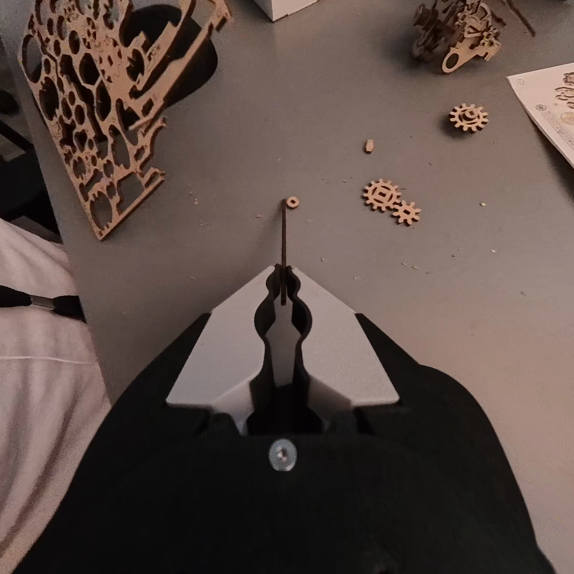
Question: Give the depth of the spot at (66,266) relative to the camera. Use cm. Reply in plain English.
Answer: The range from the camera to the spot at (66,266) is 21.1 centimetres.

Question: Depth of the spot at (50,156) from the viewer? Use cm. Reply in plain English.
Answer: The spot at (50,156) lies at roughly 23.6 centimetres from the camera.

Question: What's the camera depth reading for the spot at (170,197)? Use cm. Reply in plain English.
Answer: Looking through the camera, the spot at (170,197) is about 21.3 centimetres away.

